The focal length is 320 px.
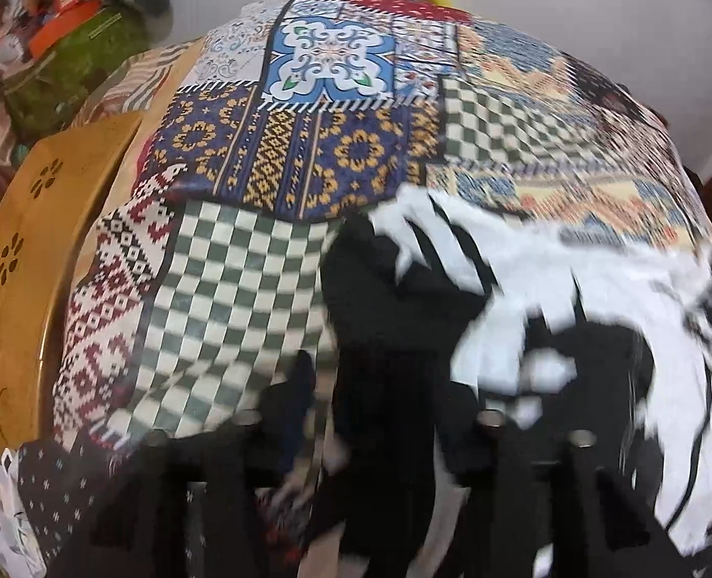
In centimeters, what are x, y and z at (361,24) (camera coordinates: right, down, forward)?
(0.3, -30.3, 26.6)

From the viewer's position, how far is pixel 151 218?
20.0 cm

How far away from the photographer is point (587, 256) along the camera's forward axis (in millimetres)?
138

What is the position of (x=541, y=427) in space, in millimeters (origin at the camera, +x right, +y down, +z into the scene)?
(73, 56, 101)

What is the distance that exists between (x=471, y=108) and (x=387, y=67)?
0.316 ft

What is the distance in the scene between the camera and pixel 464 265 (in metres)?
0.141

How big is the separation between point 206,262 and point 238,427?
16.8 cm

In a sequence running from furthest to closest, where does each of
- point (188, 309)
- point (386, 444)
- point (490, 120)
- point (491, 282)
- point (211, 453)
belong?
1. point (490, 120)
2. point (188, 309)
3. point (491, 282)
4. point (386, 444)
5. point (211, 453)

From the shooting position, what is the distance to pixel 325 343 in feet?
0.582

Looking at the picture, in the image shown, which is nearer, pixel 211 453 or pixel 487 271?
pixel 211 453

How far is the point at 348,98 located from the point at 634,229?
27.6cm

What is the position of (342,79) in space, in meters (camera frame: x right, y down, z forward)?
(-0.015, -0.203, 0.256)

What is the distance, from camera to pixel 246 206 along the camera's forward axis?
225mm

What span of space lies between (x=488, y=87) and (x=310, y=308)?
0.951 feet

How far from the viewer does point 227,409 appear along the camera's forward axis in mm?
160

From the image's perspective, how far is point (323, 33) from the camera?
0.838ft

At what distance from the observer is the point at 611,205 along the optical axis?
0.184 metres

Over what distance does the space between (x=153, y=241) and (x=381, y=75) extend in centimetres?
25.4

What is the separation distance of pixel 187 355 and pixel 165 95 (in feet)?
0.995

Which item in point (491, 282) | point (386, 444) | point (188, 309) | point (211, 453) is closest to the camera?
point (211, 453)

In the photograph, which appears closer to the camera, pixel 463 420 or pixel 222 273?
pixel 463 420

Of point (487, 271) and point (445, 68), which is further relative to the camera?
point (445, 68)

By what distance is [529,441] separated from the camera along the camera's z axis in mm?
70
